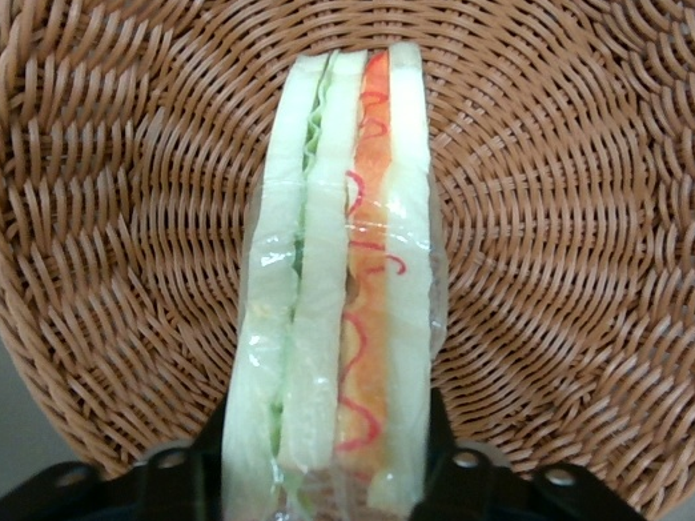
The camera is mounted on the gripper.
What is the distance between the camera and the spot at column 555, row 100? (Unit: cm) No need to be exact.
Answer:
About 19 centimeters.
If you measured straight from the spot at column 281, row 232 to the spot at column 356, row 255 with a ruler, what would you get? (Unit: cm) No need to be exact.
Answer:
About 2 centimeters.
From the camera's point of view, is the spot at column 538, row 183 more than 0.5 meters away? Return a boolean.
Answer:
False
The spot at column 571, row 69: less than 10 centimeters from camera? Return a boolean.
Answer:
False
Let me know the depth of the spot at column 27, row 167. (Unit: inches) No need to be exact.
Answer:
About 8 inches.
